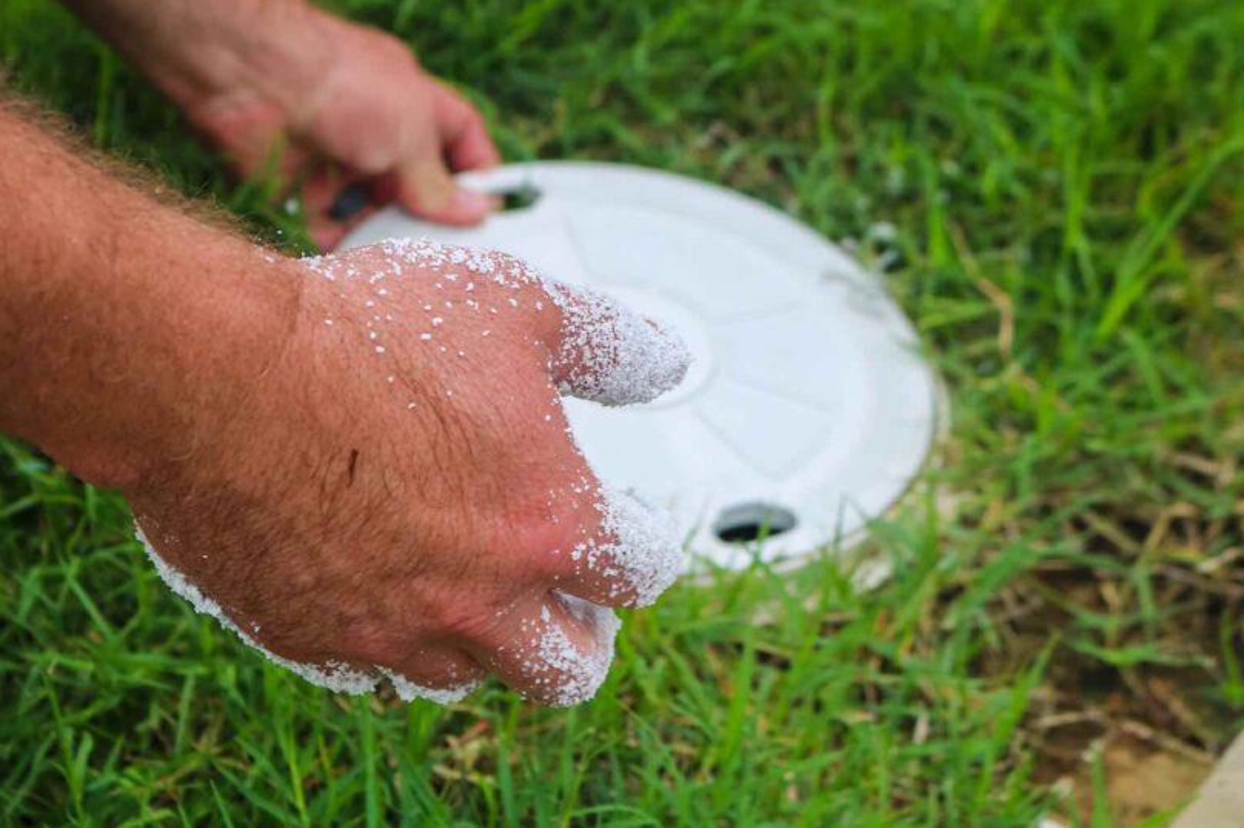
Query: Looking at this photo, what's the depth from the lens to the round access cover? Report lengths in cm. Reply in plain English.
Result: Around 98.0cm.
